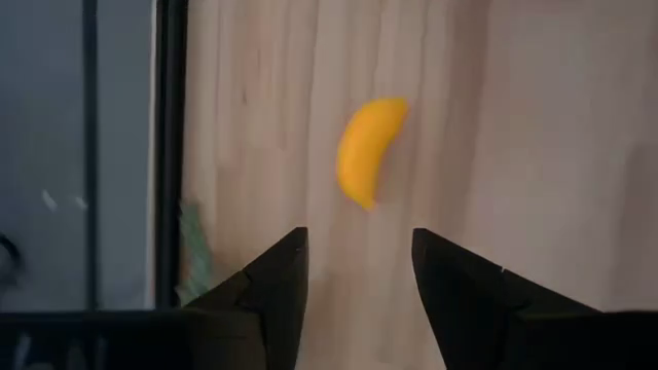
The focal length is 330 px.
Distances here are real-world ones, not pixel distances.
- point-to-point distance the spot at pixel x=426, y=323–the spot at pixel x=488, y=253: 8 cm
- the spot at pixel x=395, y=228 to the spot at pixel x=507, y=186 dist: 10 cm
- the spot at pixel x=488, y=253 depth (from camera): 28 cm
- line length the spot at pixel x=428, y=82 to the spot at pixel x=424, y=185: 9 cm
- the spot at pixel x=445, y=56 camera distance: 27 cm
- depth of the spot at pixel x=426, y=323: 29 cm
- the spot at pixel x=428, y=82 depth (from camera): 27 cm
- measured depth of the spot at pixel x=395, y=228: 29 cm
